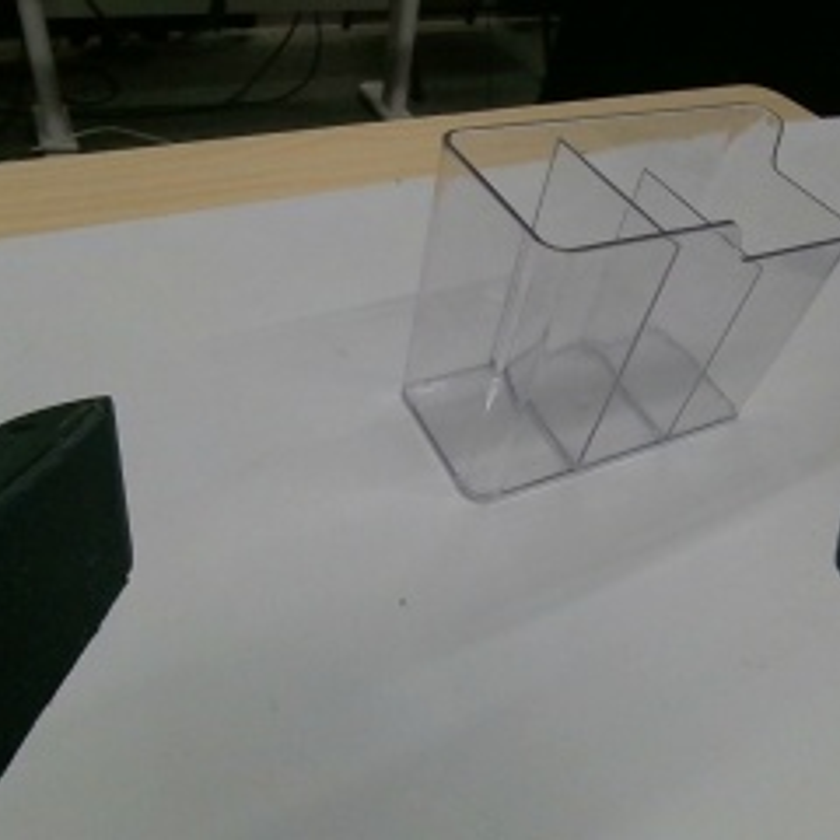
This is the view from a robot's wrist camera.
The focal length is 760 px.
To pick up the organizer located at (631,253), how wide is it across in mm? Tell me briefly. -> The width of the organizer located at (631,253) is 133 millimetres.
What's the camera's distance to the organizer located at (631,253) in mm? Tell me briefly. -> From where the picture was taken, the organizer located at (631,253) is about 191 millimetres away.
